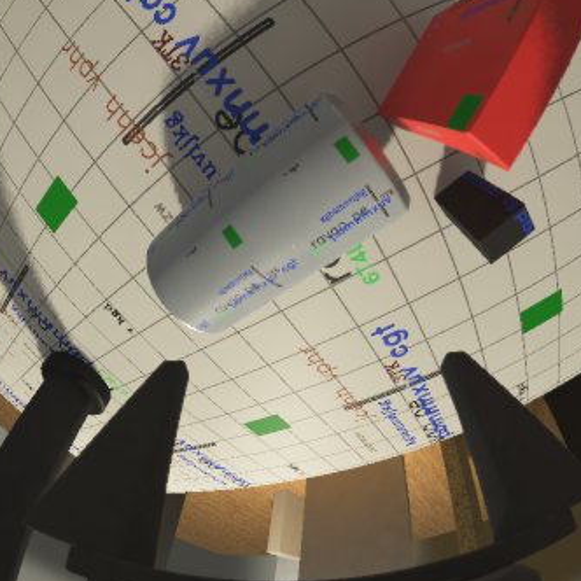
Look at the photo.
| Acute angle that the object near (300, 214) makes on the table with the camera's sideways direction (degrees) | 39° |
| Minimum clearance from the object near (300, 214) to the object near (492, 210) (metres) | 0.03 m |
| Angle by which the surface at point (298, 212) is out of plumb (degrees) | 85° |
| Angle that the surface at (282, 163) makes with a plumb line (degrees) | 52° |
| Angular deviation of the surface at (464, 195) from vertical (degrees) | 0° |
